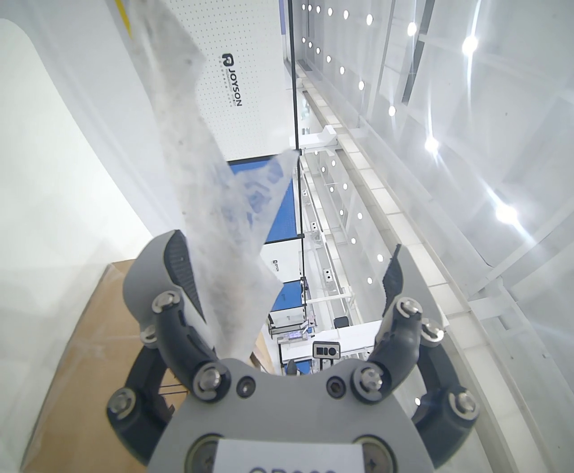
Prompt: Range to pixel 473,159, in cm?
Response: 378.0 cm.

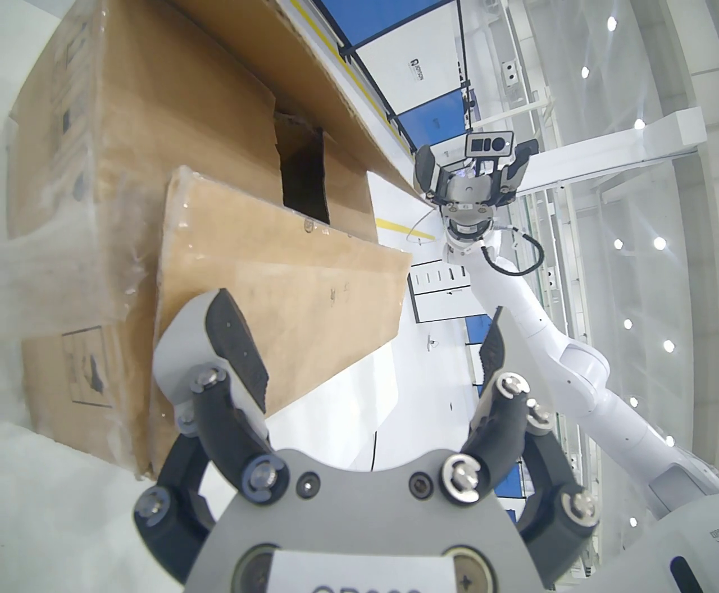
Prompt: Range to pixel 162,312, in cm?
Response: 10.1 cm.

